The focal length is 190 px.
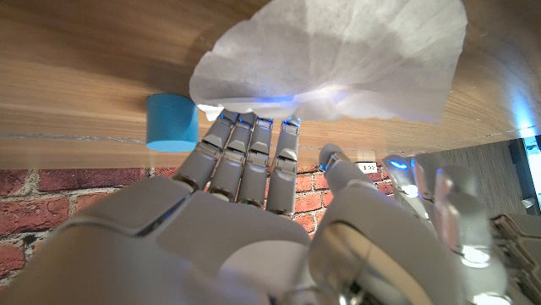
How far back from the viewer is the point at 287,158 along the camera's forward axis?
4.87 inches

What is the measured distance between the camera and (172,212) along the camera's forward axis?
0.065 m

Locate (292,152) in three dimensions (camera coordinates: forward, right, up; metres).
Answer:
(0.125, 0.012, 0.004)

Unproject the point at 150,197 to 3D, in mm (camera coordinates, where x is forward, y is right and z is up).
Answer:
(66, -43, -13)

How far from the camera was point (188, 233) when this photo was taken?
60 mm

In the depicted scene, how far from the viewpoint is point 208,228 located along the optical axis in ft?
0.205

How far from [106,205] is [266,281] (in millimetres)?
54

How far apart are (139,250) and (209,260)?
1.9 centimetres

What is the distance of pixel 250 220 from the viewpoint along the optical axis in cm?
6.8

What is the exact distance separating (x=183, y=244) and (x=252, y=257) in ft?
0.069

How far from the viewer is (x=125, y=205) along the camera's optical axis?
6.1 centimetres

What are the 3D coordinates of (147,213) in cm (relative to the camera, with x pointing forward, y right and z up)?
(6.1, -4.1, -1.6)

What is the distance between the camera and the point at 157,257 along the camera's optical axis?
5.3 centimetres

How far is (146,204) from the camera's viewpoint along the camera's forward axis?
63 millimetres

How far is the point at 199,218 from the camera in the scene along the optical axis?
2.52 inches
